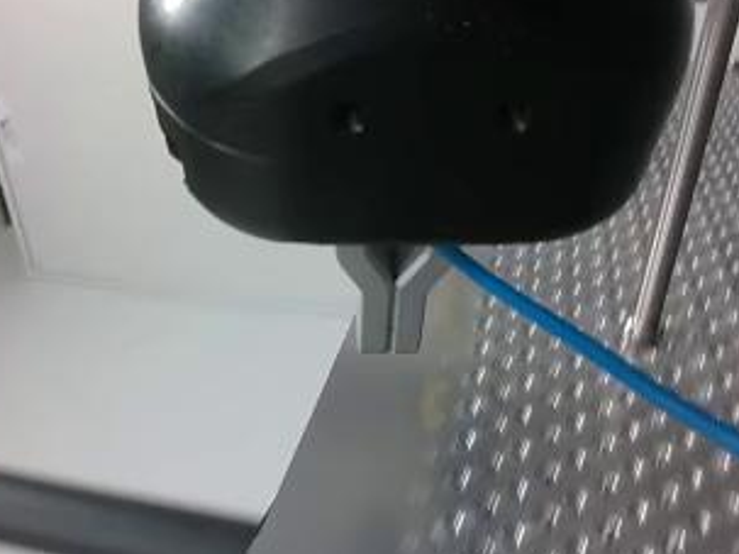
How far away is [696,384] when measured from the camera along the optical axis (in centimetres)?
31.6

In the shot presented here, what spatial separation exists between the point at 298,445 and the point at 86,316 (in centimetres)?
139.3

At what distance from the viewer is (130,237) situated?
1.555 m

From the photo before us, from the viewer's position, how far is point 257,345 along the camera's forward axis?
1.470m

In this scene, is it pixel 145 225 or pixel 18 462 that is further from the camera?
pixel 145 225

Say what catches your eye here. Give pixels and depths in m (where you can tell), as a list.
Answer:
- cable (640, 386)
- thin upright post (681, 167): 0.306 m

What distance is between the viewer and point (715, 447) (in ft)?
0.930

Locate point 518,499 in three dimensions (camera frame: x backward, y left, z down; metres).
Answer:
(-0.260, -0.052, 0.078)

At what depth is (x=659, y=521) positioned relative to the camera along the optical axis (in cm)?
25.3

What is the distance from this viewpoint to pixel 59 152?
58.55 inches

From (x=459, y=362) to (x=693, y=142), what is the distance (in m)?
0.128

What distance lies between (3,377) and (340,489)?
132.0 centimetres

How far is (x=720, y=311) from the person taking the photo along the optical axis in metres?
0.363

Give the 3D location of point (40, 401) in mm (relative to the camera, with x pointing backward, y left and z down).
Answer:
(-1325, 601, 227)

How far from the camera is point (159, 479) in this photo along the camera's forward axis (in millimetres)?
1169

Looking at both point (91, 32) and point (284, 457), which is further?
point (91, 32)

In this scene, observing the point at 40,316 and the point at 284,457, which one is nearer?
the point at 284,457
